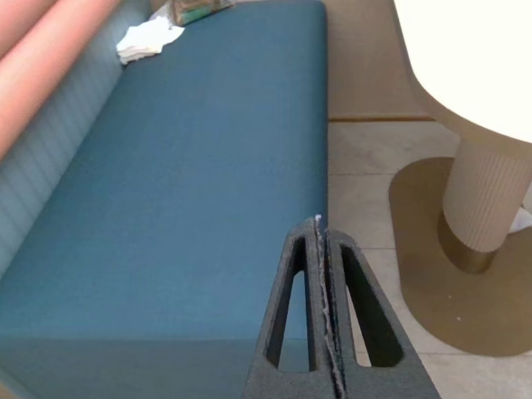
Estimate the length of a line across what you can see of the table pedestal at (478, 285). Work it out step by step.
Physical span ≈ 46.0 cm
Endpoints: (456, 158), (491, 354)
Apparent span = √((491 − 456)² + (354 − 158)²) = 199 px
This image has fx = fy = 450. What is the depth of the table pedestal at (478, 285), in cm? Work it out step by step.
Depth = focal length × physical span ÷ apparent span = 450 × 46.0 ÷ 199 = 104.0 cm
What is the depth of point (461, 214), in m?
1.078
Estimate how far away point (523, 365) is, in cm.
99.4
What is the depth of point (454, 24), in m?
0.516
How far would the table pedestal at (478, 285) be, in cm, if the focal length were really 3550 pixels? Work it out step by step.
Depth = focal length × physical span ÷ apparent span = 3550 × 46.0 ÷ 199 = 820.6 cm
